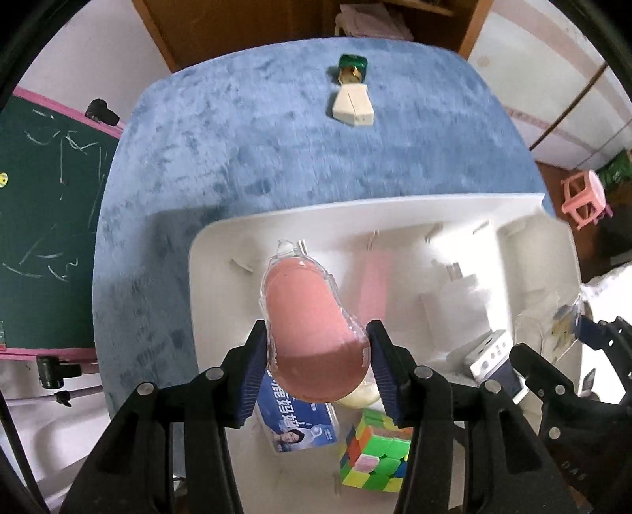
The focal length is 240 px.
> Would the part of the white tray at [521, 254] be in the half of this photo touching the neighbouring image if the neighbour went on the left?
no
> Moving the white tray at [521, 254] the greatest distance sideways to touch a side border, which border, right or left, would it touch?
left
